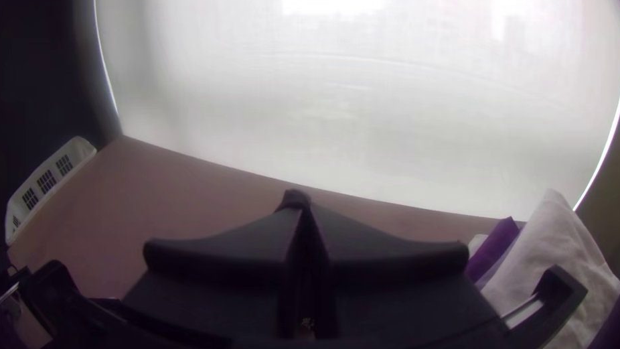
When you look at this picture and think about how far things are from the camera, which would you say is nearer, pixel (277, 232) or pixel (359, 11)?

Pixel (277, 232)

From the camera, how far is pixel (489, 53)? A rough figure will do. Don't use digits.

Two hundred seventy-five millimetres

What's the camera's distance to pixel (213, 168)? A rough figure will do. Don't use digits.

Four hundred fifty-eight millimetres

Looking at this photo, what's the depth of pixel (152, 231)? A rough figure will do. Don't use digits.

Three hundred twenty-four millimetres

